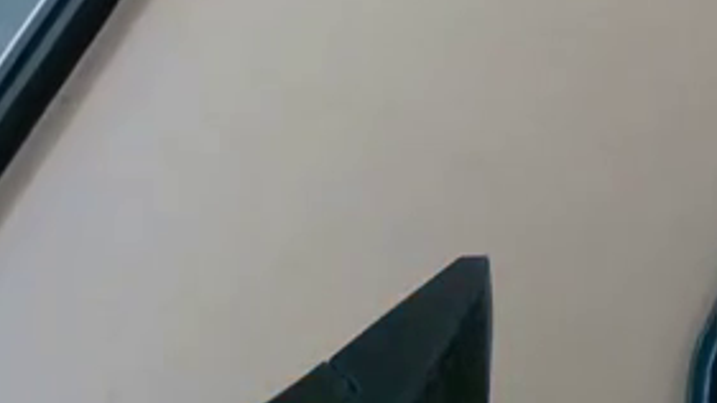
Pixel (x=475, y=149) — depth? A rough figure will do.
about 0.39 m
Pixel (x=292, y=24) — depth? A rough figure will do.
about 0.44 m
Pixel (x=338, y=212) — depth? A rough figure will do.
about 0.41 m
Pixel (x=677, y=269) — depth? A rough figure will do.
about 0.35 m
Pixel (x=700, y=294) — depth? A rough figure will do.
about 0.34 m
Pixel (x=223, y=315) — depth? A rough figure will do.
about 0.41 m
